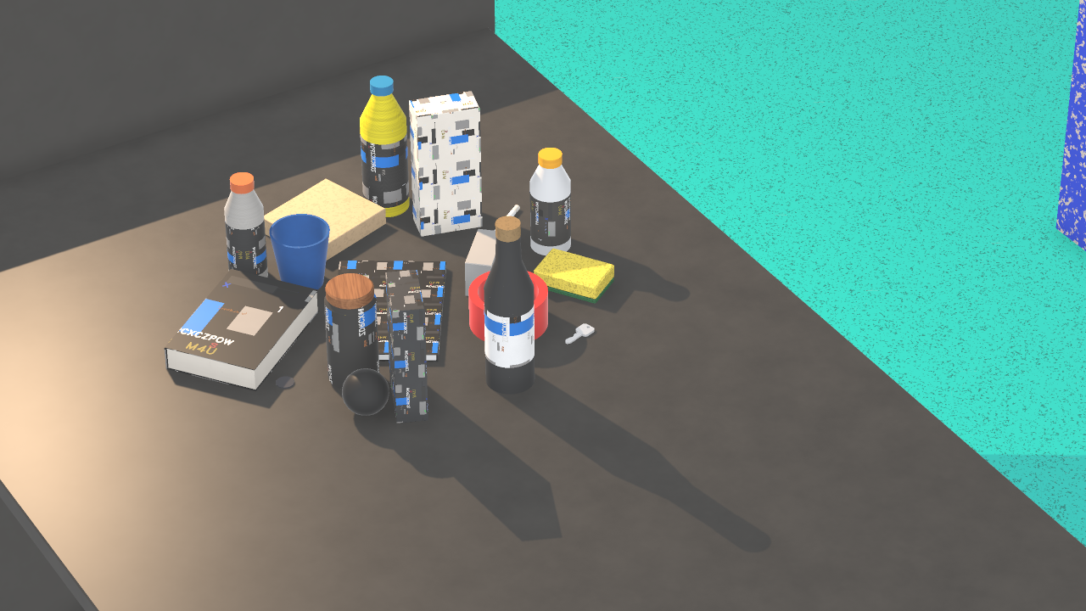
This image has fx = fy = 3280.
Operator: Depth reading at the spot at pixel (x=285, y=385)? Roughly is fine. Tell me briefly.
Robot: About 399 cm.
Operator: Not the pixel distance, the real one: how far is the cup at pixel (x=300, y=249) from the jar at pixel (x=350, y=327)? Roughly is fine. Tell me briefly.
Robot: Best guess: 21 cm.
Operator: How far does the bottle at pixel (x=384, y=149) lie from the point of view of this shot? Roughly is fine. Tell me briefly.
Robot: Approximately 423 cm.
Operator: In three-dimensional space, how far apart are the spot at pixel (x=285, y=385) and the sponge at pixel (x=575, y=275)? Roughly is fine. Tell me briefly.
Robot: ~41 cm
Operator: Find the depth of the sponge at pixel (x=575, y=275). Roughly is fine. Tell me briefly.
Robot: Looks like 413 cm.
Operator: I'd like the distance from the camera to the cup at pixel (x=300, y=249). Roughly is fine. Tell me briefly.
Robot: Somewhere near 410 cm.
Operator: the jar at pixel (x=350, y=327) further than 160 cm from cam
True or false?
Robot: True.
